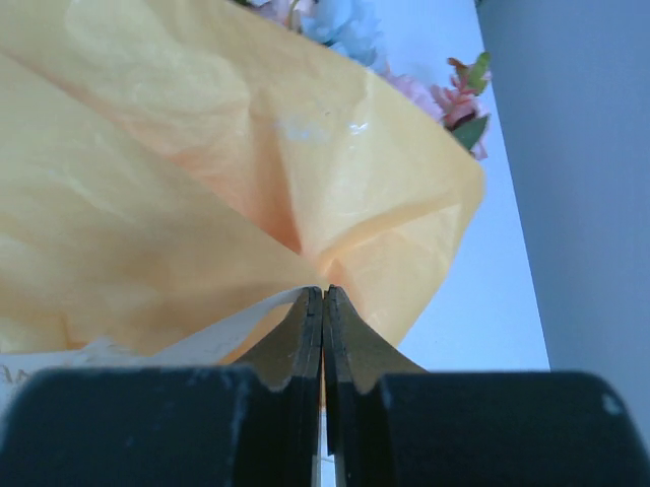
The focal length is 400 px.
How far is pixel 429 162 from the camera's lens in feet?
0.676

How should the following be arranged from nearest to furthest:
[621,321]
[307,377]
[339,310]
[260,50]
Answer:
[307,377] → [339,310] → [260,50] → [621,321]

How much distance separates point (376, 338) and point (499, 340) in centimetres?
30.4

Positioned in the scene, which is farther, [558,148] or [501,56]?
[501,56]

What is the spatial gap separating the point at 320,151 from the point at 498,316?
0.262m

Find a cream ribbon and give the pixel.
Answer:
(203,335)

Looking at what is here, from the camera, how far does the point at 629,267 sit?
352 millimetres

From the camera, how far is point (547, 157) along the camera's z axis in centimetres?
40.8

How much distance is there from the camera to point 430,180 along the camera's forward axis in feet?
0.676

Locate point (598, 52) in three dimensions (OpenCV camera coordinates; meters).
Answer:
(0.251, -0.181, 0.361)

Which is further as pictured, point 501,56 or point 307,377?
point 501,56

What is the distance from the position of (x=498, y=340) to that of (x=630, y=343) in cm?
12.1

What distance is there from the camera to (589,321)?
384 millimetres

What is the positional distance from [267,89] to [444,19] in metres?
0.318

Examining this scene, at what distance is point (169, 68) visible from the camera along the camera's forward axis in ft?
0.563

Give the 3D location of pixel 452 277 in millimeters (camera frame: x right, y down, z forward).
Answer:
(110, 25, 344)

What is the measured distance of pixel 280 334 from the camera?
9.6cm

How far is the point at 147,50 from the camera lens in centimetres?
16.9

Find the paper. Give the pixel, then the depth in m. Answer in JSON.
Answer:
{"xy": [203, 153], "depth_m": 0.181}
